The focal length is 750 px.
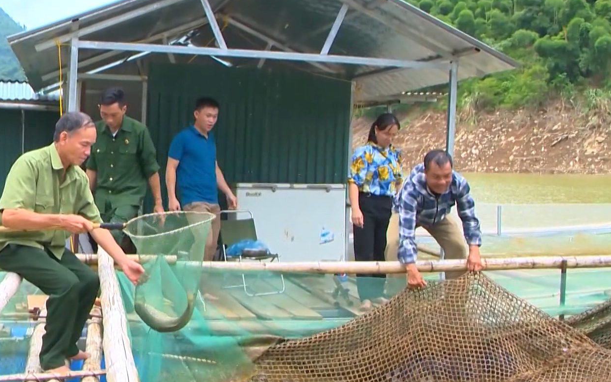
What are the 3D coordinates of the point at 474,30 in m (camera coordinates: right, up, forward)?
(11.58, 11.01, 51.28)

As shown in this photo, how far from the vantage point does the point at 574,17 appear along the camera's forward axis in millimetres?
44152

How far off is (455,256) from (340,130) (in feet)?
10.2

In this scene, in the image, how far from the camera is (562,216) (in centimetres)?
1015

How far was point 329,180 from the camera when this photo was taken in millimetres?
8367

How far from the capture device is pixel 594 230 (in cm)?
971

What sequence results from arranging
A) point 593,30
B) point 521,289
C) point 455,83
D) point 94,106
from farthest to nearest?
point 593,30 → point 94,106 → point 455,83 → point 521,289

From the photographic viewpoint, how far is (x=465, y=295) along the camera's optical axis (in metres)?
4.78

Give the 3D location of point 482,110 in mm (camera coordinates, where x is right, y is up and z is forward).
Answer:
(11057, 5017, 46494)

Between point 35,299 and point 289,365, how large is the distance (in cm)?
175

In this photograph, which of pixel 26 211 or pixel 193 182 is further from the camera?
pixel 193 182

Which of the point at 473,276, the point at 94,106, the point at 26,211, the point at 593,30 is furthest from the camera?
the point at 593,30

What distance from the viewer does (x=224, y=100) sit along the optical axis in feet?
25.5

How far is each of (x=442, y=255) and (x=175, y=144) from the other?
245cm

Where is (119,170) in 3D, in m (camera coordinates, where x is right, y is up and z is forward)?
(-1.49, 0.16, 6.00)

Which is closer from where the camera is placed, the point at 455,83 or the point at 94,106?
the point at 455,83

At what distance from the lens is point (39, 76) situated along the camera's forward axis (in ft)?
24.9

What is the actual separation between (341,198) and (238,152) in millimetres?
1264

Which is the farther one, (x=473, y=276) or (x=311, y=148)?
(x=311, y=148)

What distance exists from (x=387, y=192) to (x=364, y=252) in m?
0.53

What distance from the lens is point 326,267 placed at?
16.3ft

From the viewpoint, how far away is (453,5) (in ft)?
187

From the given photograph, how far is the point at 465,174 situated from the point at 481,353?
3786 cm
